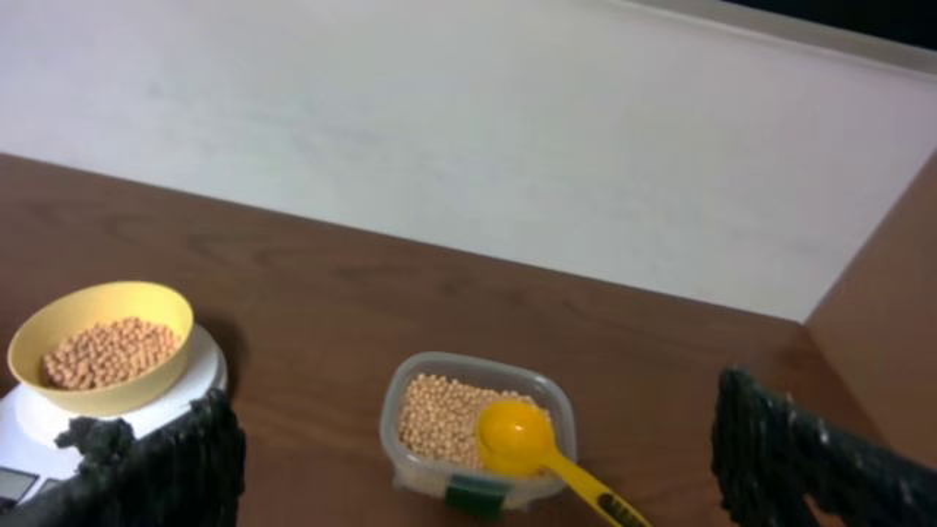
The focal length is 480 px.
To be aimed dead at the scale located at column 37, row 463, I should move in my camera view down.
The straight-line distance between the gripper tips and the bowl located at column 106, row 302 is 44 cm.
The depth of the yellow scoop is 38 cm.
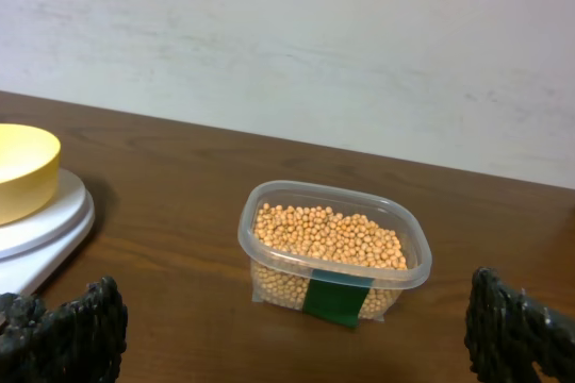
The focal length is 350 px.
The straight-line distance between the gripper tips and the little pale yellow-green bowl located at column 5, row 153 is 36 cm.
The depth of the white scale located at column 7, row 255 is 27 cm.
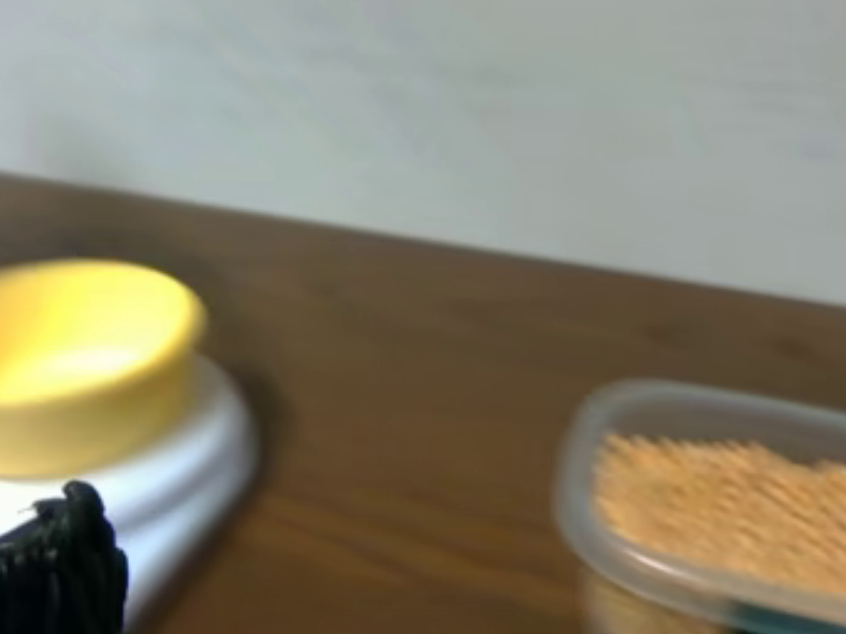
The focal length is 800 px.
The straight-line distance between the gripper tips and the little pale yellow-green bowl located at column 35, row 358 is 35 cm.
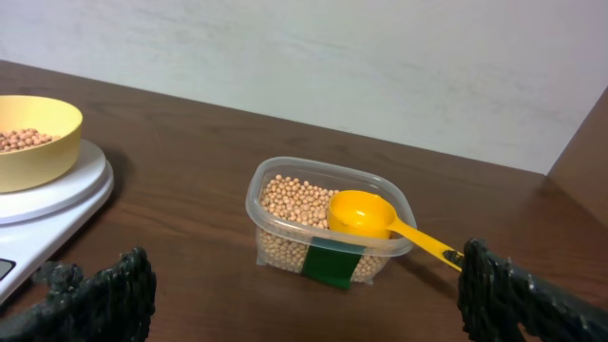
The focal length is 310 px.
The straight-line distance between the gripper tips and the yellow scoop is 21 cm.
